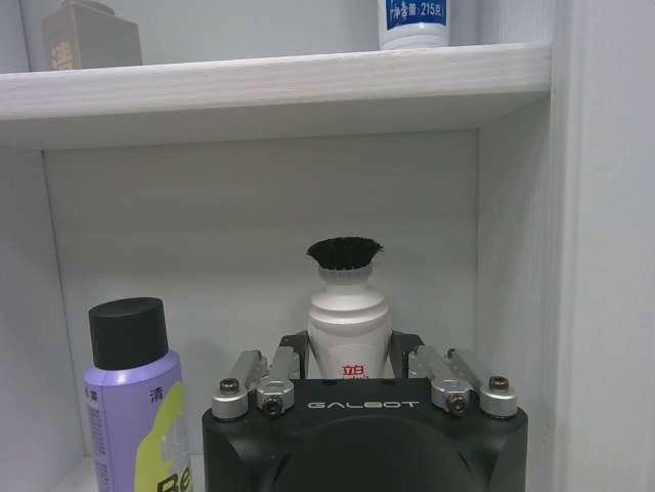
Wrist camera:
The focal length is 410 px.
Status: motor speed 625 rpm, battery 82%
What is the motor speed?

The motor speed is 625 rpm.

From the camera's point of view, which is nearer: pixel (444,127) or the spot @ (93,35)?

the spot @ (93,35)

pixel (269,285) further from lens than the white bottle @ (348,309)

yes

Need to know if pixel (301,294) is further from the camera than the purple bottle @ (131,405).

yes

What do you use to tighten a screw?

A screwdriver

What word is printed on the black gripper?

The black gripper has the word GALBOT printed on it.

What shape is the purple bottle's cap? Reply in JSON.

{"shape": "cylindrical"}

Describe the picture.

A black robot gripper is around a white bottle with a black brush top inside a white shelf unit, with a purple bottle to the left and other items on the shelf above.

